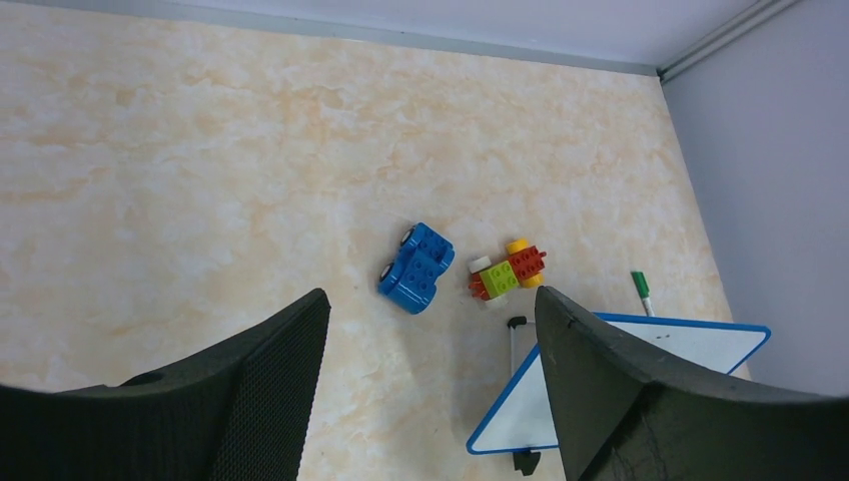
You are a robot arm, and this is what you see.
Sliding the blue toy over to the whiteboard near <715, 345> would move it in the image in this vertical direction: down.
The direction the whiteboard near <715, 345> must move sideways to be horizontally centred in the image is left.
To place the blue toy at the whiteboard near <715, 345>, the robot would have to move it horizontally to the right in the image.
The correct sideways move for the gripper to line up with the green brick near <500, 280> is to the right.
